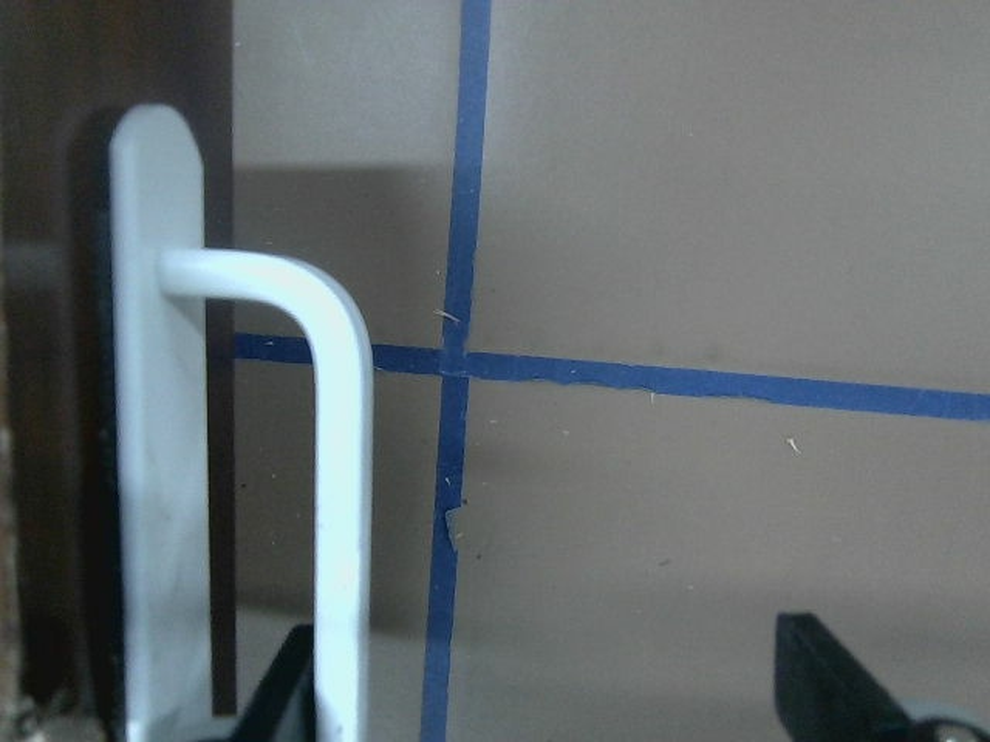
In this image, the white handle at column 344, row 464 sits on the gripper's left.
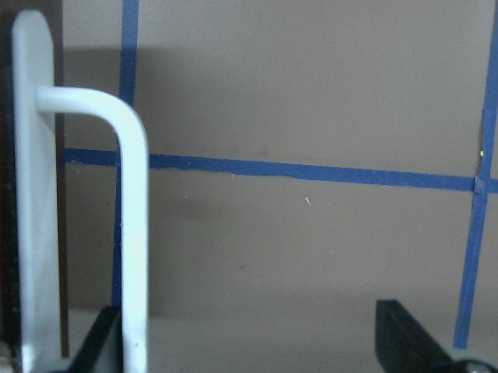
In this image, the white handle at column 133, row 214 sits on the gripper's left.
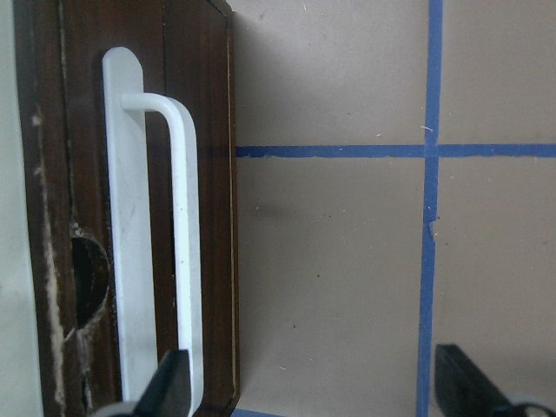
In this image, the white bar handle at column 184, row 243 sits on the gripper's left.
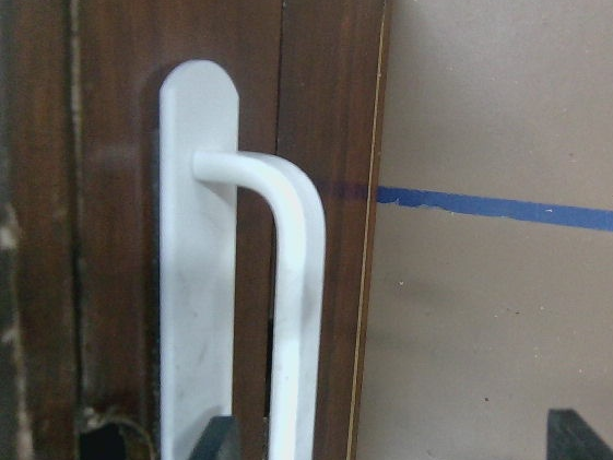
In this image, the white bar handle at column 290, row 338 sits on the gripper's left.
